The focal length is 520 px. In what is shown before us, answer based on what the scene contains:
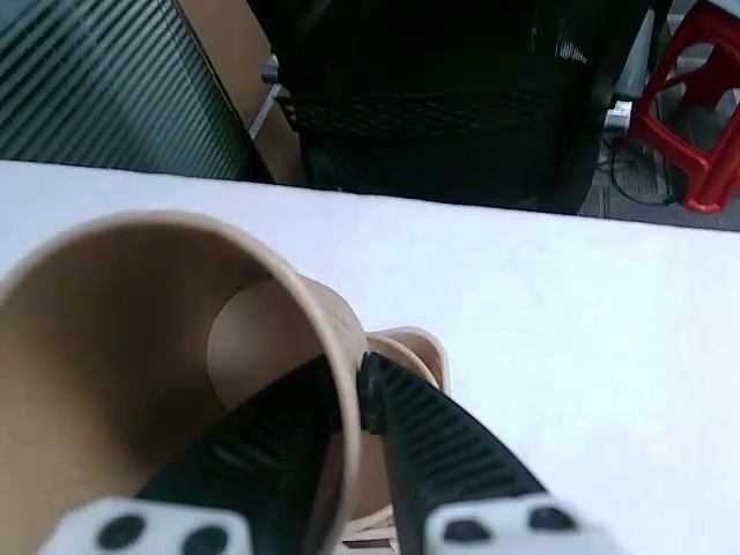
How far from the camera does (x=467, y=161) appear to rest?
0.728 m

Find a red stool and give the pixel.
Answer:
[701, 84]

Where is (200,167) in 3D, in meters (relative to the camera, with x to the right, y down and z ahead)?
(-0.396, -0.242, 1.140)

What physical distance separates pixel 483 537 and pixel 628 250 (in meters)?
0.375

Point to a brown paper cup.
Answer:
(139, 348)

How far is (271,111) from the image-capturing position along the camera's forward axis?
1.166m

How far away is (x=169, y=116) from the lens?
3.408 ft

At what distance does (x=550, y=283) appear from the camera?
394mm

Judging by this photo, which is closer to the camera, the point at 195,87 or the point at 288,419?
the point at 288,419

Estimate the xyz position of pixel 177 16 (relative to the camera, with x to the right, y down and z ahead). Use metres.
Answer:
(-0.395, -0.506, 1.012)

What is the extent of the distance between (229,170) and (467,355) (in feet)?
3.299

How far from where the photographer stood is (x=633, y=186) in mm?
1296

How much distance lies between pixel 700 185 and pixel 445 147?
2.586ft

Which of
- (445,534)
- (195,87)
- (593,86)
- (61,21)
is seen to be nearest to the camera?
(445,534)

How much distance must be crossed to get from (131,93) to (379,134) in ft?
1.714

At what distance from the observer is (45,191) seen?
511mm

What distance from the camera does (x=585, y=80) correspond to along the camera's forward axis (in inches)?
23.38

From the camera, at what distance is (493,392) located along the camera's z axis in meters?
0.354

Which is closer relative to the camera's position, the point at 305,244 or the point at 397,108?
the point at 305,244
